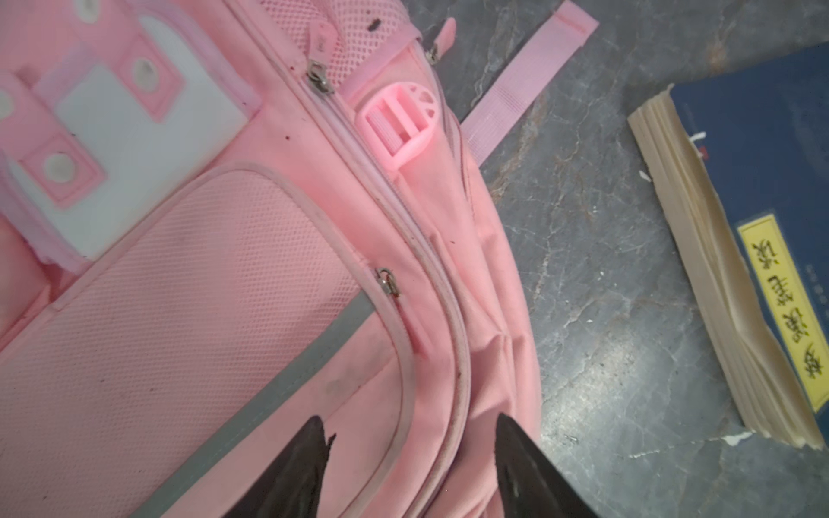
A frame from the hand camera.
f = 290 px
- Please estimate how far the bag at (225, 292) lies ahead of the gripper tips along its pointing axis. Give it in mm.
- 44 mm
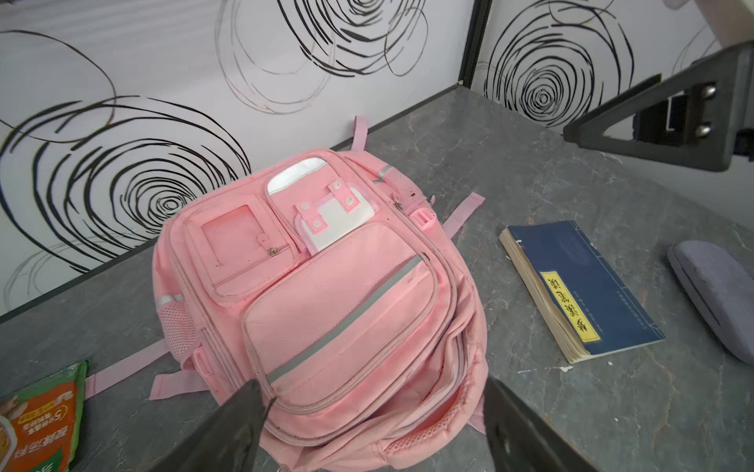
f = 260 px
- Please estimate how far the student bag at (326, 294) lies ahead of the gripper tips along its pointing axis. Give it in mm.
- 196 mm
